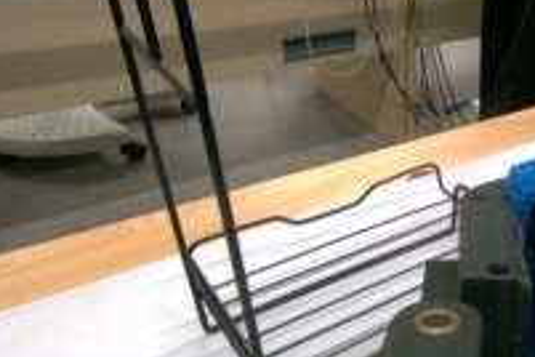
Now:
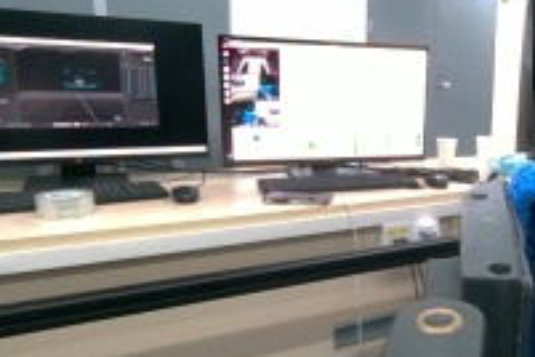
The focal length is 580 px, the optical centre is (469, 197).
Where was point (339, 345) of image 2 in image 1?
[289, 57]
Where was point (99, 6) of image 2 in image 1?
out of view
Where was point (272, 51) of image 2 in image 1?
out of view
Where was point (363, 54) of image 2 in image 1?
out of view
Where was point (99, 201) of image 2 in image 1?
out of view
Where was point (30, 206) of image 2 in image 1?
out of view
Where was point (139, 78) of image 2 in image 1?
out of view
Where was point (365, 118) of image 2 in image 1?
out of view
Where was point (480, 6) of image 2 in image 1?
out of view
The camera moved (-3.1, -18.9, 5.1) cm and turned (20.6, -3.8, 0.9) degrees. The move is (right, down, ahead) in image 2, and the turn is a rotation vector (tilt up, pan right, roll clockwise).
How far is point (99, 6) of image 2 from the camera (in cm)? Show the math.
Match in image 1: out of view, so can't triangulate
Estimated depth: about 158.7 cm
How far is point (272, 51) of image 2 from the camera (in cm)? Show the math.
Match in image 1: out of view, so can't triangulate
Estimated depth: about 160.6 cm
